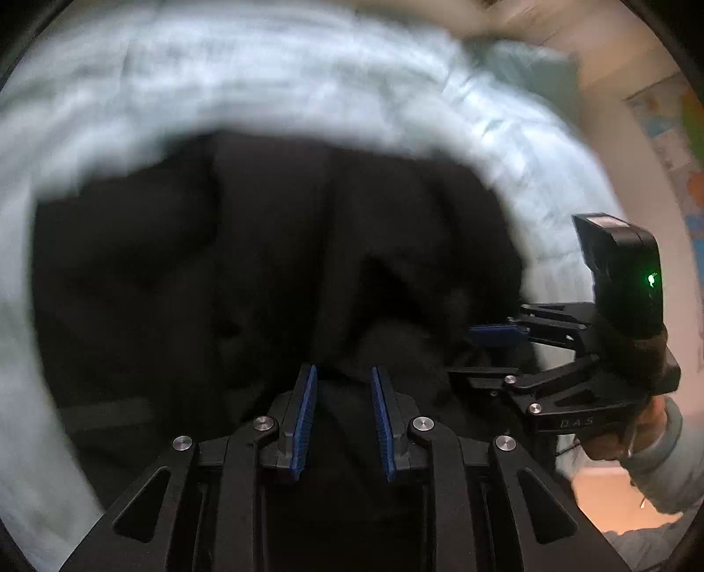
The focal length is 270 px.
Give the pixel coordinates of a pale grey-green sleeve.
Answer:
[660,458]

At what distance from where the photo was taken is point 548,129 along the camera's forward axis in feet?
1.414

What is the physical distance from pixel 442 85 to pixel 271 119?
40.6 cm

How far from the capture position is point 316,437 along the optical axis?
4.53 inches

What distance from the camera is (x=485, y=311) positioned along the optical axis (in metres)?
0.175

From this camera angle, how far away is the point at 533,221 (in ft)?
1.346

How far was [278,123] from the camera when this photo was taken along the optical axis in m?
0.215

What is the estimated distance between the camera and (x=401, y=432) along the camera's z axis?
0.246 feet

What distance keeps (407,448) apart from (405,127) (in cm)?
37.2

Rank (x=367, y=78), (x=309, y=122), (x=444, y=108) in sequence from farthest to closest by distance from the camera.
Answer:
(x=444, y=108) → (x=367, y=78) → (x=309, y=122)

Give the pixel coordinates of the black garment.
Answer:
(263, 263)

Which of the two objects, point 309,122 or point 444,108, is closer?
point 309,122

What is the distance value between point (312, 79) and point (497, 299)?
32.1cm

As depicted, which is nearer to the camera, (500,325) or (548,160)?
(500,325)

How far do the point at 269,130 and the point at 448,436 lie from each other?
0.864 feet

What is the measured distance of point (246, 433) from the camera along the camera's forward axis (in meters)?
0.069

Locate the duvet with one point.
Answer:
(263, 66)

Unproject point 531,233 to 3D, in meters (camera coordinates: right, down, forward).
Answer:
(0.338, -0.119, 0.402)

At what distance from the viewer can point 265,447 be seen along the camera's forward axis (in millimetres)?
67

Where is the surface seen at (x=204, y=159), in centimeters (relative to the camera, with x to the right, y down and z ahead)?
(-9.3, -9.1, 14.3)
